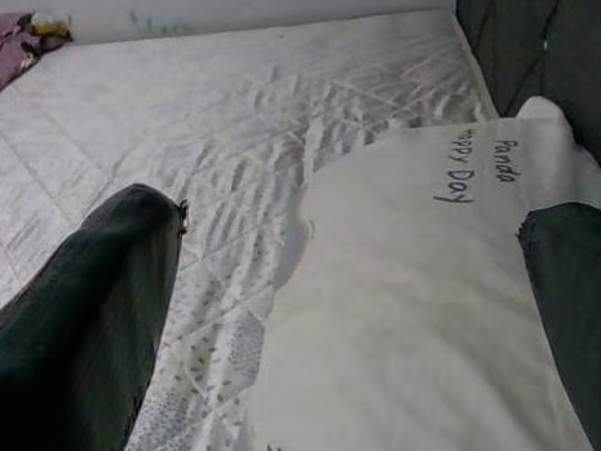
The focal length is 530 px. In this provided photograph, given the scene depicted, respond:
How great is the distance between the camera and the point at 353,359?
34.3 cm

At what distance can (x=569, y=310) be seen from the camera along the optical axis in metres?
0.089

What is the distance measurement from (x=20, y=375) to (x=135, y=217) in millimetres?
32

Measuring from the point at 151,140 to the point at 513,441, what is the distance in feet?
2.657

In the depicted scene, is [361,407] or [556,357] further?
[361,407]

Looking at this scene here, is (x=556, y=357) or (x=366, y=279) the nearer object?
(x=556, y=357)

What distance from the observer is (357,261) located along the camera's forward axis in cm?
40.7

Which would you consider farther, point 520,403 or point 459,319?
point 459,319

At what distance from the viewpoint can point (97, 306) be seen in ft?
0.220

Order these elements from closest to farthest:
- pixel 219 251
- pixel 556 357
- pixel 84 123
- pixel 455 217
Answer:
pixel 556 357 → pixel 455 217 → pixel 219 251 → pixel 84 123

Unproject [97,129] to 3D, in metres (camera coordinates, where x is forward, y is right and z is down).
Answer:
(1.010, -0.387, -0.182)

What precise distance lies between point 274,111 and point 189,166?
0.662 feet

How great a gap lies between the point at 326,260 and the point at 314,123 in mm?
521

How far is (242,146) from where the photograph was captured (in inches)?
34.98

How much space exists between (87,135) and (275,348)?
0.758 meters

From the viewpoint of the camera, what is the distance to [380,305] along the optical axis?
371 mm

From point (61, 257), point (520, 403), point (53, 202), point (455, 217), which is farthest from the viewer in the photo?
point (53, 202)

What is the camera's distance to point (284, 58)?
1.142 m

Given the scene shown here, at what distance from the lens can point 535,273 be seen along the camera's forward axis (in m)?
0.102

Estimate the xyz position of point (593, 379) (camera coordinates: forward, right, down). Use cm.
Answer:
(8.3, 4.6, 2.4)

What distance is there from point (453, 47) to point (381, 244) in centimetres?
78.1

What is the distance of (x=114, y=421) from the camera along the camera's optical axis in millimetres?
75

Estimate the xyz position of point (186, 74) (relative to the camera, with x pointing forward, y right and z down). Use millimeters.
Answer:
(1160, -251, -334)
